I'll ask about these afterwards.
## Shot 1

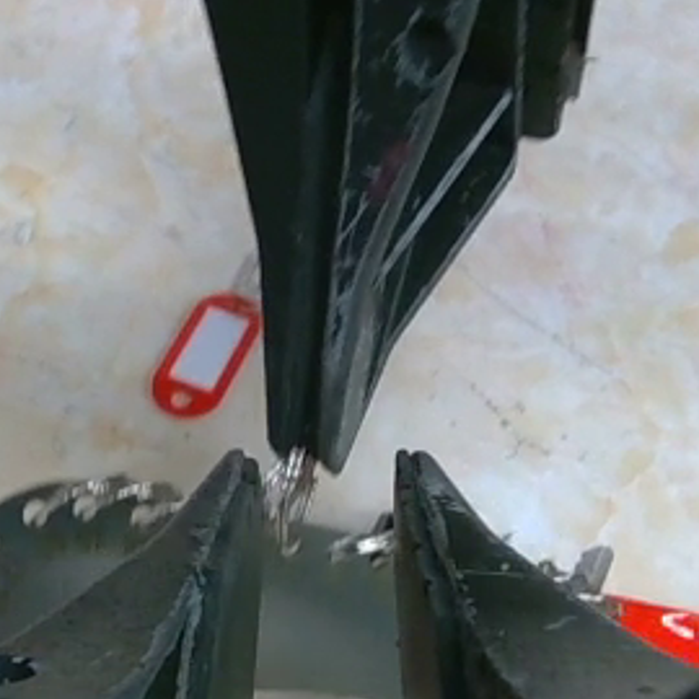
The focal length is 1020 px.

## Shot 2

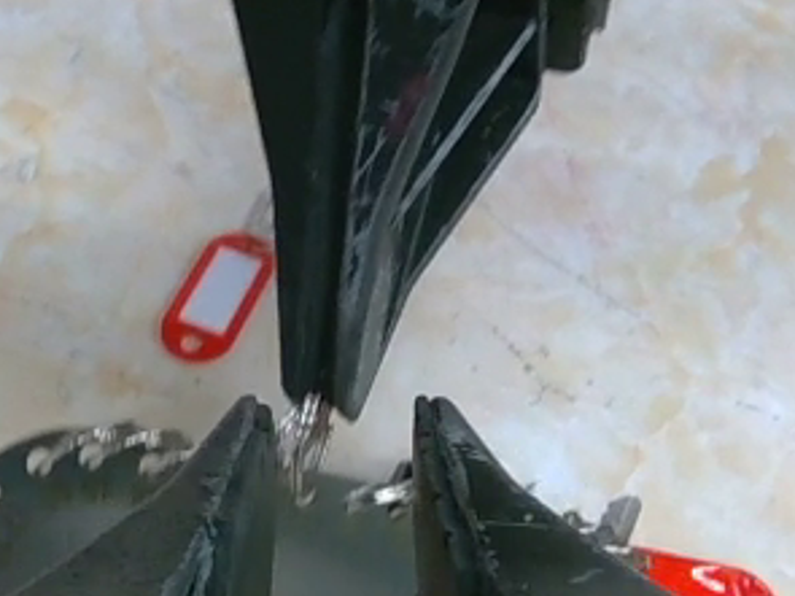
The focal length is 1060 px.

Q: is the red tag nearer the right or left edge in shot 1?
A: left
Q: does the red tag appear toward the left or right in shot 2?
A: left
